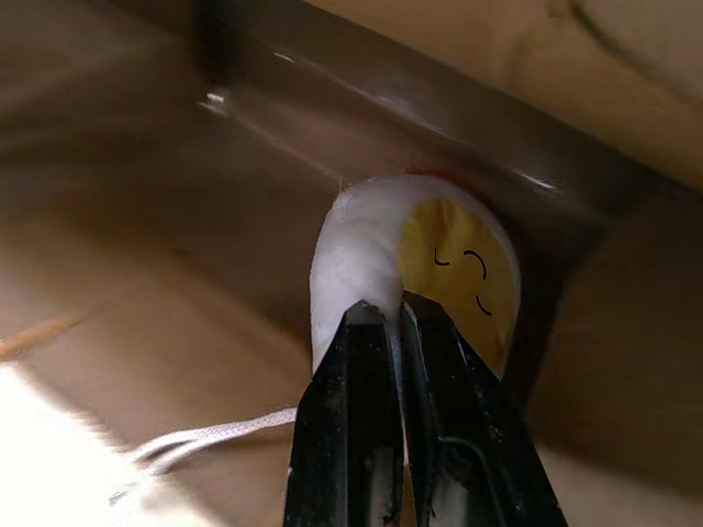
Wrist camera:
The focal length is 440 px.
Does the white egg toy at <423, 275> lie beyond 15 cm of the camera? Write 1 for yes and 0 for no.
0
